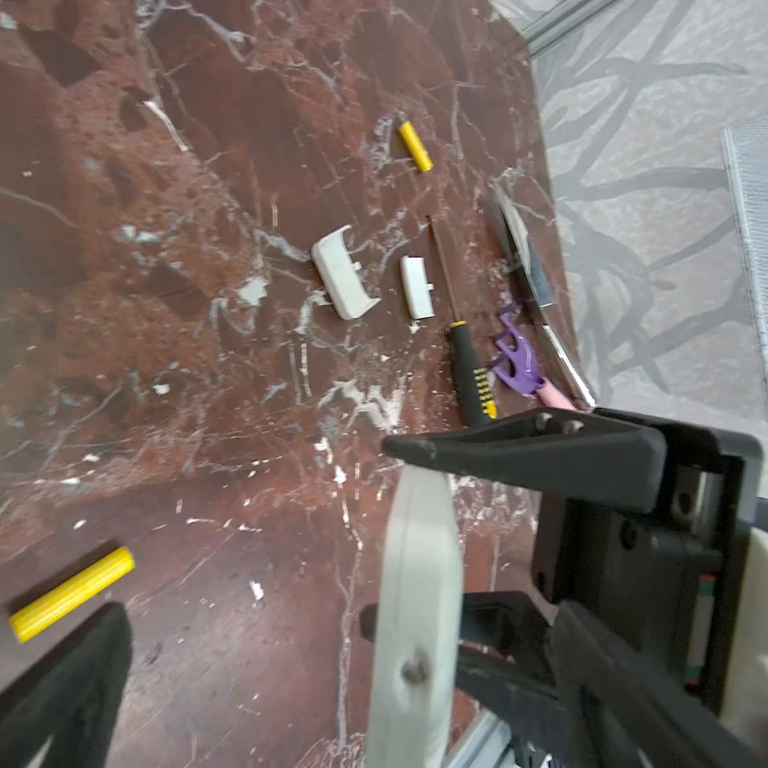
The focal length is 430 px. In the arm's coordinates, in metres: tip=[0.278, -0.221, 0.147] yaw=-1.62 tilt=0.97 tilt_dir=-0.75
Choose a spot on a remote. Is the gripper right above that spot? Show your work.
Remote: at (422, 600)
Going straight down, the gripper lands at: (337, 632)
Gap right in the picture ≈ 0.004 m
Gap up in the picture ≈ 0.009 m
Picture right, in the arm's axes = (cos(yaw), sin(yaw)) = (cos(-1.62), sin(-1.62)) = (-0.049, -0.999)
Picture up, in the arm's axes = (-sin(yaw), cos(yaw)) = (0.999, -0.049)
Move = gap right * picture right + gap up * picture up = 0.004 * (-0.049, -0.999) + 0.009 * (0.999, -0.049) = (0.009, -0.004) m
Target = tip + move = (0.278, -0.221) + (0.009, -0.004) = (0.287, -0.225) m
Distance to move = sqrt(0.009^2 + (-0.004)^2) = 0.010 m
Lined up (within 0.02 m)? 0.010 < 0.02, so yes
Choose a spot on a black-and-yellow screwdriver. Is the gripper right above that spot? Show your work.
Black-and-yellow screwdriver: at (470, 372)
Going straight down, the gripper lands at: (337, 632)
Gap right in the picture ≈ 0.271 m
Gap up in the picture ≈ 0.120 m
Picture right, in the arm's axes = (cos(yaw), sin(yaw)) = (cos(-1.62), sin(-1.62)) = (-0.049, -0.999)
Picture up, in the arm's axes = (-sin(yaw), cos(yaw)) = (0.999, -0.049)
Move = gap right * picture right + gap up * picture up = 0.271 * (-0.049, -0.999) + 0.120 * (0.999, -0.049) = (0.107, -0.277) m
Target = tip + move = (0.278, -0.221) + (0.107, -0.277) = (0.385, -0.498) m
Distance to move = sqrt(0.107^2 + (-0.277)^2) = 0.297 m
Lined up (within 0.02 m)? 0.297 >= 0.02, so no
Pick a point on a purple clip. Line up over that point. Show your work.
Purple clip: at (518, 360)
Going straight down, the gripper lands at: (337, 632)
Gap right in the picture ≈ 0.396 m
Gap up in the picture ≈ 0.157 m
Picture right, in the arm's axes = (cos(yaw), sin(yaw)) = (cos(-1.62), sin(-1.62)) = (-0.049, -0.999)
Picture up, in the arm's axes = (-sin(yaw), cos(yaw)) = (0.999, -0.049)
Move = gap right * picture right + gap up * picture up = 0.396 * (-0.049, -0.999) + 0.157 * (0.999, -0.049) = (0.137, -0.403) m
Target = tip + move = (0.278, -0.221) + (0.137, -0.403) = (0.415, -0.624) m
Distance to move = sqrt(0.137^2 + (-0.403)^2) = 0.426 m
Lined up before moving (within 0.02 m)? 0.426 >= 0.02, so no
